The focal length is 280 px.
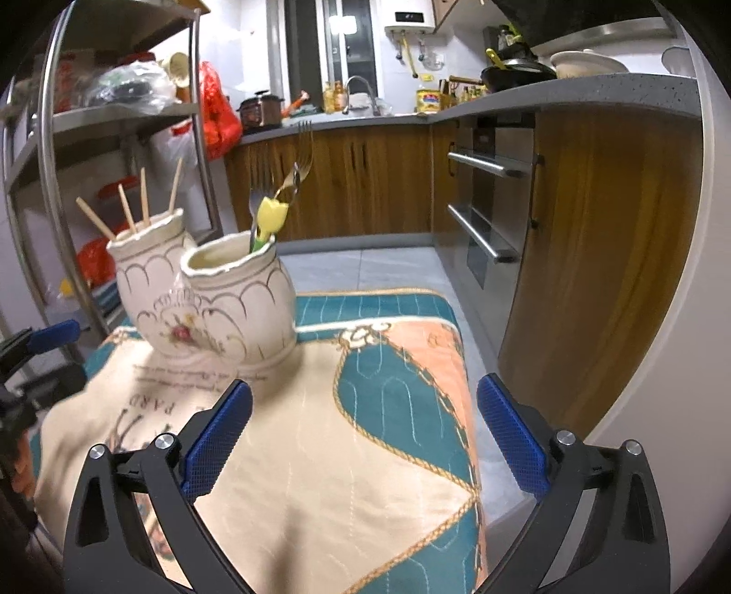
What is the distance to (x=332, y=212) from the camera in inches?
61.68

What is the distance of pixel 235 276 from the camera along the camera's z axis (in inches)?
6.92

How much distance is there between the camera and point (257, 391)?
203mm

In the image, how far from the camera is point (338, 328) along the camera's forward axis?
263 millimetres

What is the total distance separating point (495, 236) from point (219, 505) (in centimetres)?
77.8

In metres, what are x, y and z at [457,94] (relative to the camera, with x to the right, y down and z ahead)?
(0.588, -1.336, 1.380)

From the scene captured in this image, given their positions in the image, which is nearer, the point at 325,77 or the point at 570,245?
the point at 570,245

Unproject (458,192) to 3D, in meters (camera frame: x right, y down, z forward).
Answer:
(0.357, -0.427, 0.999)

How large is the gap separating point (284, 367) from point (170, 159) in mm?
986

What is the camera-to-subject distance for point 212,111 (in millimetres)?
1019

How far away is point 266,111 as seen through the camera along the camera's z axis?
132.7 centimetres

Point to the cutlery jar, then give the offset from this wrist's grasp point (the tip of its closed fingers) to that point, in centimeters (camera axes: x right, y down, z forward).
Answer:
(240,296), offset (-8.9, -4.0, 5.3)

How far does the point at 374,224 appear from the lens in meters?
1.601

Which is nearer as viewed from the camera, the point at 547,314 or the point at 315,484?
the point at 315,484

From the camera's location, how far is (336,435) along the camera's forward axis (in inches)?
6.63

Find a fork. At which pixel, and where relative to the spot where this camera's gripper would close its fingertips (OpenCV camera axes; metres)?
[257, 197], offset (-0.094, -0.126, 0.085)

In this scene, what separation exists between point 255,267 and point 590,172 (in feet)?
1.450

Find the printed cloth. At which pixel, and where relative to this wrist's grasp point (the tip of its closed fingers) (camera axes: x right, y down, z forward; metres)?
(365, 457), offset (-0.002, 0.058, 0.024)

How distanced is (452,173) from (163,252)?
1.109 metres
